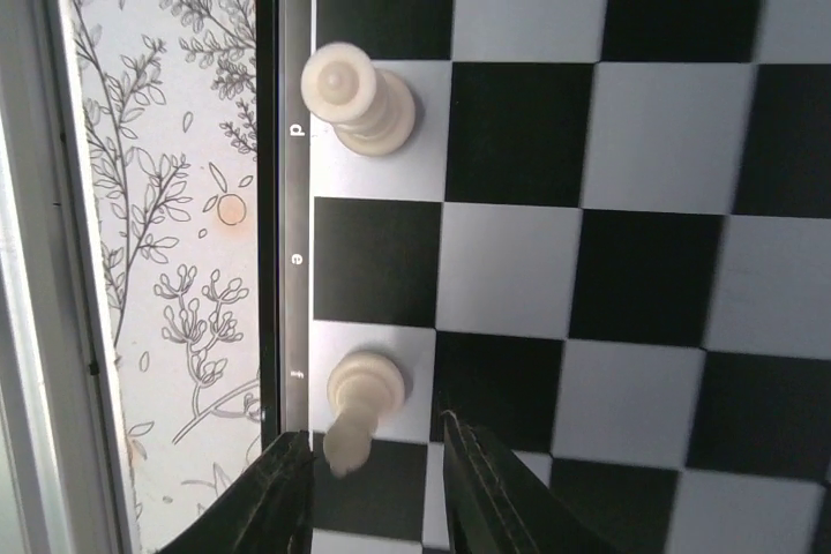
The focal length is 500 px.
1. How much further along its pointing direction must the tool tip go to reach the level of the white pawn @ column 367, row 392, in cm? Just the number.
2.4
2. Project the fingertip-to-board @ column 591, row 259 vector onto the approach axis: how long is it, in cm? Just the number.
3.7
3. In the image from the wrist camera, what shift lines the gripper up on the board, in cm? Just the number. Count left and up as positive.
[-4.7, 2.7]
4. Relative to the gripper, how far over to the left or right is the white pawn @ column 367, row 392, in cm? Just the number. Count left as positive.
0.5
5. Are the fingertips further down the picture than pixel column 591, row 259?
yes
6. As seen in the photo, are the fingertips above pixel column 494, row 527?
yes
